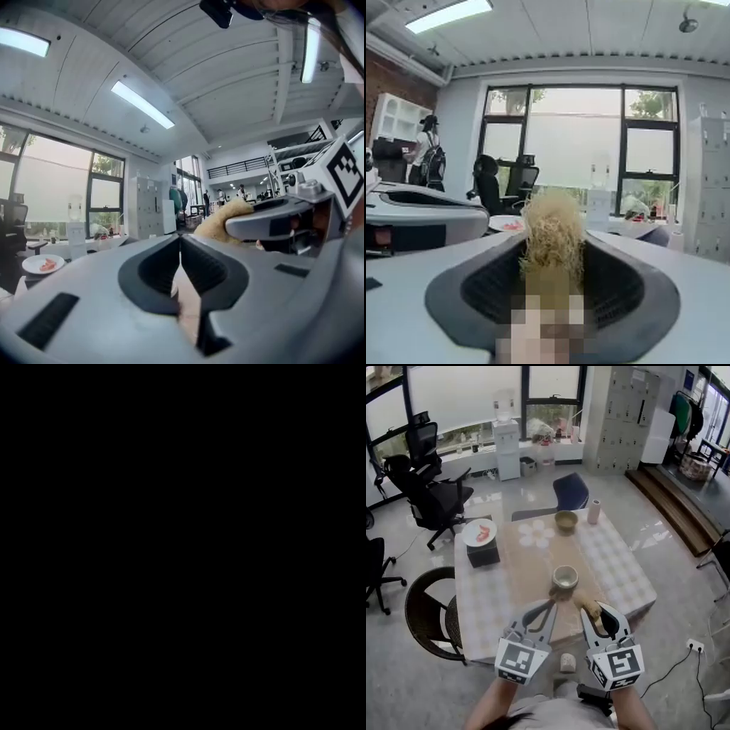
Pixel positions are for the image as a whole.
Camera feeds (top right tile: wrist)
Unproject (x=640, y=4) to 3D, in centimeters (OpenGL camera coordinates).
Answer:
(101.3, 186.0, -123.1)

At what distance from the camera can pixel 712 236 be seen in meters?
1.828

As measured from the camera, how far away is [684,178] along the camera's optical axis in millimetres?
2335

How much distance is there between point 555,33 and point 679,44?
5.930 ft

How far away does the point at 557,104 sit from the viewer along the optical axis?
2.984m

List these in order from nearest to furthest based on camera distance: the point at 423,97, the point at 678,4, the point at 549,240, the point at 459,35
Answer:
the point at 549,240 < the point at 678,4 < the point at 459,35 < the point at 423,97

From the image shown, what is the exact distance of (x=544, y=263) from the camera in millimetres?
90

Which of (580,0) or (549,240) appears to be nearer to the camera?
(549,240)

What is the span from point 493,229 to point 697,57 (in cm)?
345.3

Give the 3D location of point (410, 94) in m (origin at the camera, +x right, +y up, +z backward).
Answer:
(-2.557, 1.455, -2.639)

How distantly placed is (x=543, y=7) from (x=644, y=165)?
2681 mm

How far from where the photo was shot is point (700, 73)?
1.974 m

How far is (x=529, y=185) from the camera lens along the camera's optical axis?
8.541ft

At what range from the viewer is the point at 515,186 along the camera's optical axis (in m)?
2.691

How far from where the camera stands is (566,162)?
3.025m

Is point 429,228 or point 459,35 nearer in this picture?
point 429,228

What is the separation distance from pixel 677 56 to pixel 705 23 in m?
0.776

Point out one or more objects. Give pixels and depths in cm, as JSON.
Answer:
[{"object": "scrubber", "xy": [552, 245], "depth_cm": 9.0}]
